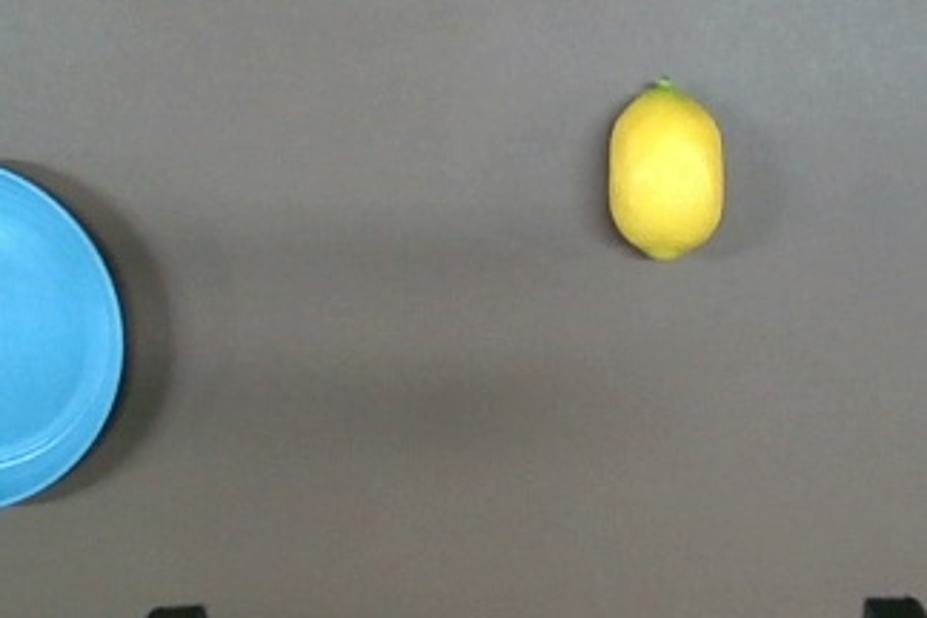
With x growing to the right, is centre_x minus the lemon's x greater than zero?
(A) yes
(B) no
(B) no
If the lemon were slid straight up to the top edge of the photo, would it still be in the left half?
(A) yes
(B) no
(B) no
